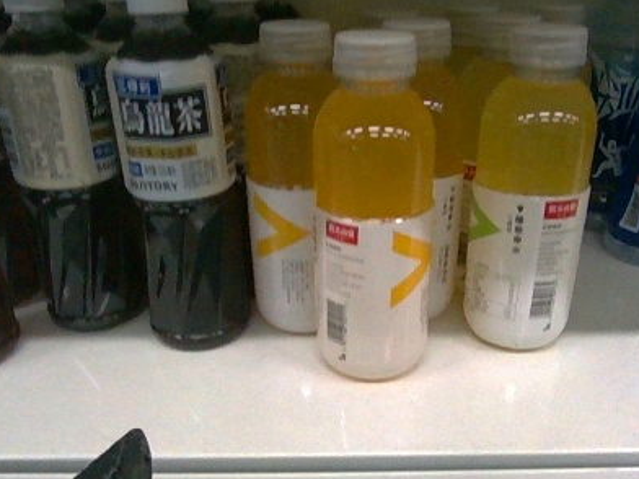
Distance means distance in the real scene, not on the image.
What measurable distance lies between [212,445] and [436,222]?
181 millimetres

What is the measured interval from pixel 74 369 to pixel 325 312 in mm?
159

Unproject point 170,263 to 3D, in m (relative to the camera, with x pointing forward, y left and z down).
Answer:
(0.383, 0.086, 0.015)

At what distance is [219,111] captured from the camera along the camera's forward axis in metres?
0.361

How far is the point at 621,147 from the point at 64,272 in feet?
1.395

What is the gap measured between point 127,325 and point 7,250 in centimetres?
9.4

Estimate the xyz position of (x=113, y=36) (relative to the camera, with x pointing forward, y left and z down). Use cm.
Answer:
(40.5, 12.2, -11.9)

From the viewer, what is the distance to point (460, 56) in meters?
0.429

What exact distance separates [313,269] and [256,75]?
0.119 m

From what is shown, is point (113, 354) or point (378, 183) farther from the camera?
point (113, 354)

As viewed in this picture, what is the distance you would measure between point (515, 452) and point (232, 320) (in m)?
0.187

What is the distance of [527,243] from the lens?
0.360 m

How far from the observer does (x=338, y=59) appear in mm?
319

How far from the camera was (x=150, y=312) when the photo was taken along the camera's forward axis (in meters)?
0.409

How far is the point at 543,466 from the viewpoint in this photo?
31.8cm

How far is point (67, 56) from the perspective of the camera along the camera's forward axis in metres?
0.371

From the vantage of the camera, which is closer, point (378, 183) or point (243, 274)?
point (378, 183)

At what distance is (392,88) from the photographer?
1.038 ft

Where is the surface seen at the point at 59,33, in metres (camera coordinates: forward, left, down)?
(0.377, 0.142, -0.112)

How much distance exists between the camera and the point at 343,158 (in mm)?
324
